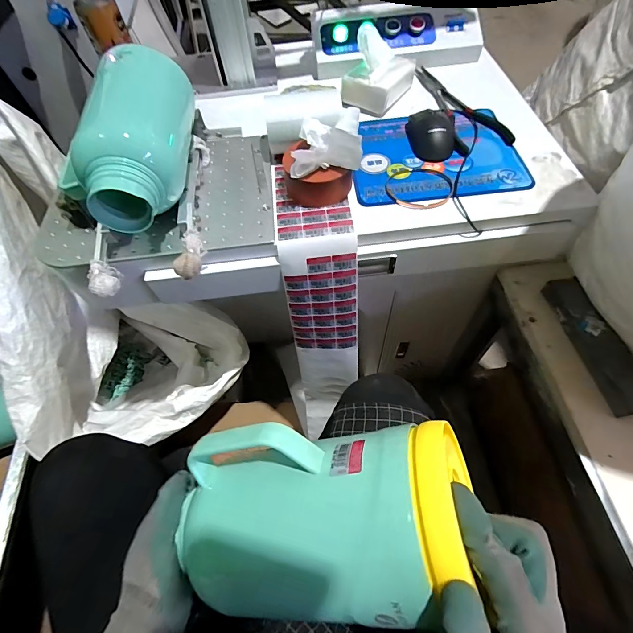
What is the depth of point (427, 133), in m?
0.558
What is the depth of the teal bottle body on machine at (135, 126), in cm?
48.3
